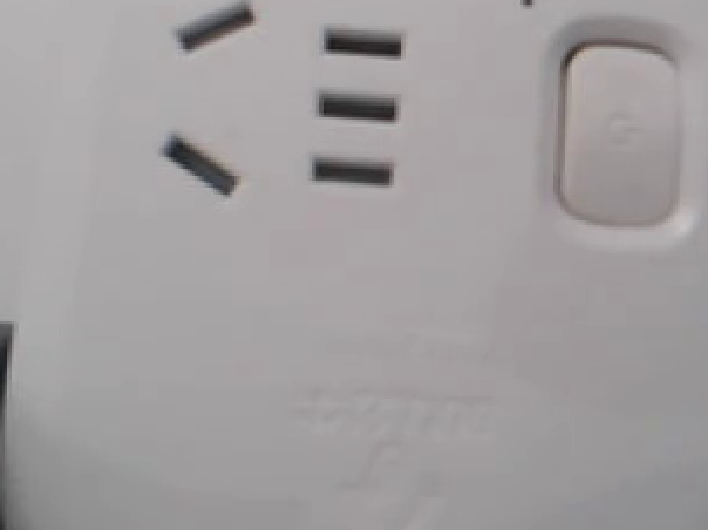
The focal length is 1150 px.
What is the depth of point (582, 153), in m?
0.109
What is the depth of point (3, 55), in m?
0.141
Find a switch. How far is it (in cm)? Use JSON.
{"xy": [620, 132], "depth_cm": 10.9}
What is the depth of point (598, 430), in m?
0.103
